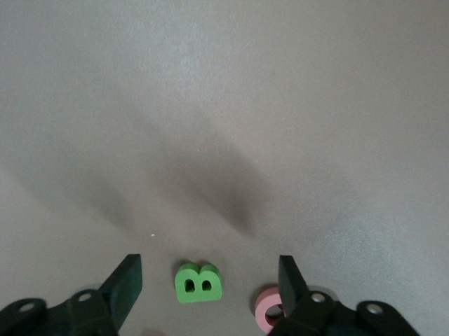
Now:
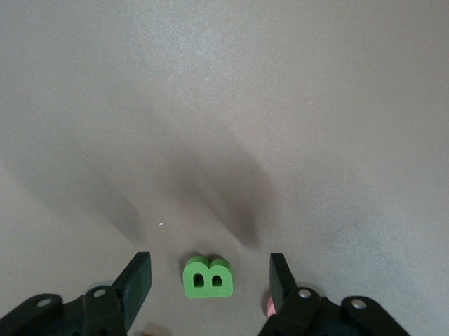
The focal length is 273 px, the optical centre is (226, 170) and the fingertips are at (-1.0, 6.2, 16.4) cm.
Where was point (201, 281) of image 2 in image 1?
[192, 287]
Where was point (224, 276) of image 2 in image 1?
[213, 281]
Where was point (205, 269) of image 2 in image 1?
[196, 275]
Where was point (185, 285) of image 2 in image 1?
[177, 291]
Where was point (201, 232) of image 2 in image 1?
[192, 238]
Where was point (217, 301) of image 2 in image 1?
[207, 304]
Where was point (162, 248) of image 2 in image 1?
[154, 252]
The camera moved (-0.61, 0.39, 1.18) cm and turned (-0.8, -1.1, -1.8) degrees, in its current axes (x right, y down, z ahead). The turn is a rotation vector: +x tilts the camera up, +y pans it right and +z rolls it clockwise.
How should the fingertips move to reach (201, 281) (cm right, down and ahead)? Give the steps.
In image 1: (192, 287)
Lens distortion: small
With the camera's turn undone = (192, 287) rotated by (0.8, 1.1, 1.8) degrees = (194, 281)
Parallax in x = 194 - 201 = -7 px, too small to triangulate
Estimated depth ≈ 17.8 cm
Right of the camera = (x - centre x) * depth / focal length = (201 - 226) * 17.8 / 273 = -1.6 cm
Down from the camera = (y - centre y) * depth / focal length = (281 - 170) * 17.8 / 273 = 7.2 cm
Offset = (right, down, depth) - fingertips = (-1.6, 7.2, 17.8) - (-1.0, 6.2, 16.4) = (-0.6, 1.0, 1.4) cm
Between the fingers? maybe
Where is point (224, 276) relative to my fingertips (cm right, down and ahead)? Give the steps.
In image 1: (213, 281)
Lens distortion: small
With the camera's turn undone = (213, 281) rotated by (0.8, 1.1, 1.8) degrees = (215, 276)
Parallax in x = 215 - 224 = -9 px, too small to triangulate
Estimated depth ≈ 17.2 cm
Right of the camera = (x - centre x) * depth / focal length = (224 - 226) * 17.2 / 273 = -0.1 cm
Down from the camera = (y - centre y) * depth / focal length = (276 - 170) * 17.2 / 273 = 6.7 cm
Offset = (right, down, depth) - fingertips = (-0.1, 6.7, 17.2) - (-1.0, 6.2, 16.4) = (0.9, 0.5, 0.8) cm
Between the fingers? maybe
